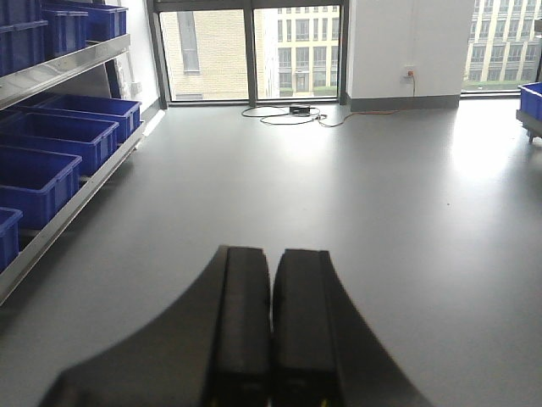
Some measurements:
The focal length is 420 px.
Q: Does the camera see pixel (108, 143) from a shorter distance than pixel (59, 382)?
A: no
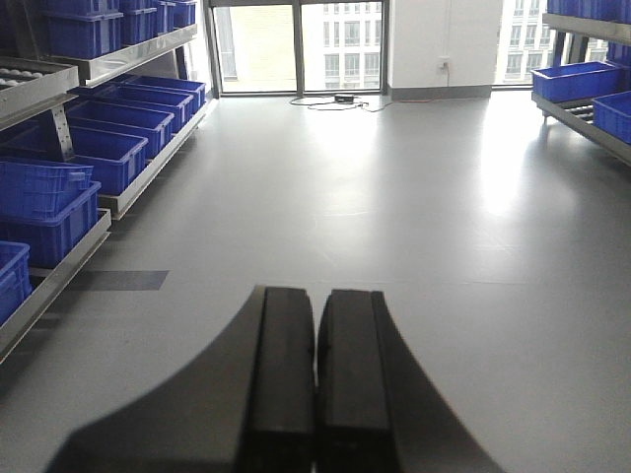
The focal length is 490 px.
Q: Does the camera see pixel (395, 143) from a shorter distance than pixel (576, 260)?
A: no
